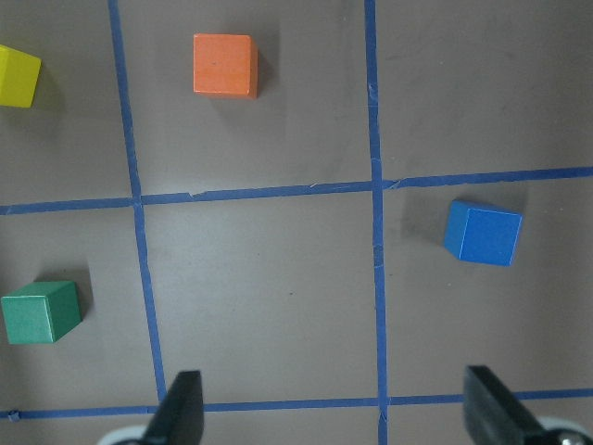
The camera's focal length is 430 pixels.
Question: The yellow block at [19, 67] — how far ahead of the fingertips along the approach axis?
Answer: 25.3 cm

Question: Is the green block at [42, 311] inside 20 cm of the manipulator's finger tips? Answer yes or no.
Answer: no

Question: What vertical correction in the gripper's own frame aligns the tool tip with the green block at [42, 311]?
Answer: down by 5.6 cm

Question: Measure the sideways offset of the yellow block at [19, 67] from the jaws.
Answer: left by 26.9 cm

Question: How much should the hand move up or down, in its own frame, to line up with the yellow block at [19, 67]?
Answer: up by 17.4 cm

